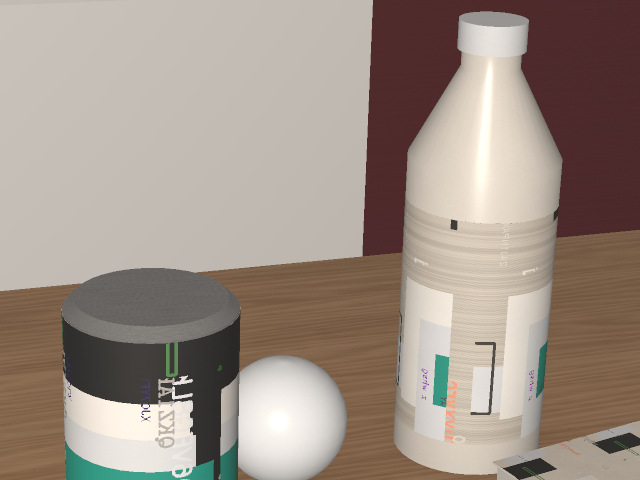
Taking depth into account, the spot at column 346, row 2 and the bottle at column 477, row 261 are 911 millimetres apart.
The range from the camera to the bottle at column 477, row 261 is 725 millimetres.
The ball at column 288, row 419 appears at a camera distance of 714 millimetres.
The range from the camera to the spot at column 447, row 202 is 721 millimetres.
The real-world distance between the spot at column 494, row 174 and the ball at column 288, row 419 is approximately 136 millimetres.
The actual distance between the spot at column 539, row 16 and the spot at column 443, row 345 is close to 2639 millimetres.
Between the spot at column 165, row 387 and the spot at column 443, row 345, the one lying at greater depth is the spot at column 443, row 345.
The distance between the lens and the spot at column 494, row 174 is 712 millimetres.
